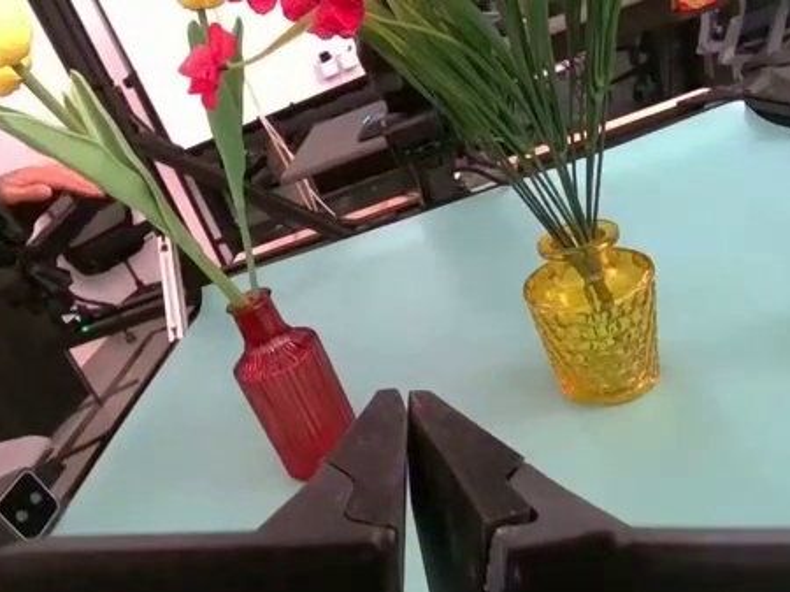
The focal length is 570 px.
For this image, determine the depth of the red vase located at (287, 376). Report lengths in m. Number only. 0.346
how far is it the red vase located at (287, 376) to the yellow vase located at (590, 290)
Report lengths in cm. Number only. 18.1
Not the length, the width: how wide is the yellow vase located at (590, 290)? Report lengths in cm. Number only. 6.6
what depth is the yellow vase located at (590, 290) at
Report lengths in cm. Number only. 30.7
